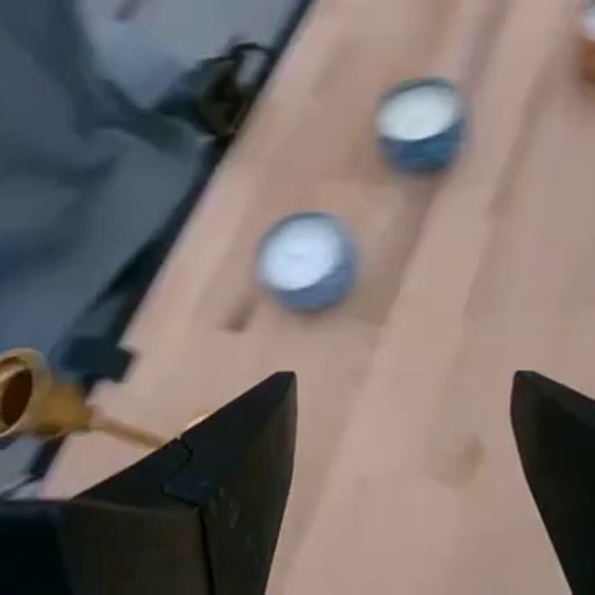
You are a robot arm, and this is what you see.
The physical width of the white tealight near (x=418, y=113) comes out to 56 millimetres.
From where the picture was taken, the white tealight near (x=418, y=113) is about 370 millimetres away.
